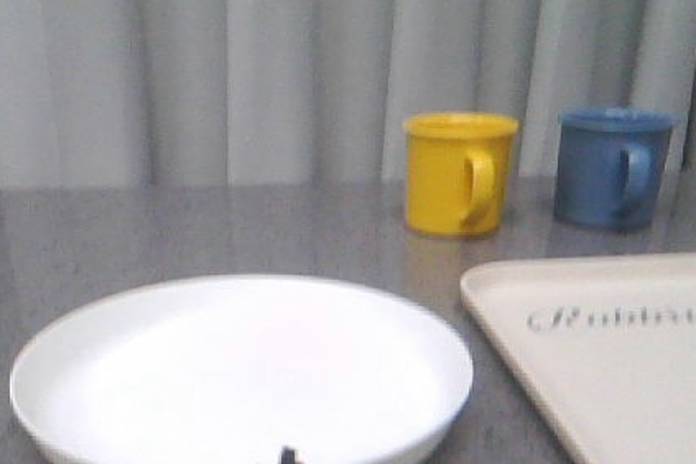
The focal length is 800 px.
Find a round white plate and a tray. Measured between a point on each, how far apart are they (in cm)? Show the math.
Round white plate: at (171, 385), depth: about 36.1 cm
Tray: at (658, 361), depth: about 36.5 cm
Offset across the image: about 21.9 cm
Depth offset = 36.5 - 36.1 = 0.4 cm
Total distance = sqrt(offset across the image^2 + depth offset^2) = sqrt(21.9^2 + 0.4^2) = 21.9 cm
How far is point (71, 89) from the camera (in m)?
0.681
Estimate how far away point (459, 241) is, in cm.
55.6
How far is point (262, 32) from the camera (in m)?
0.674
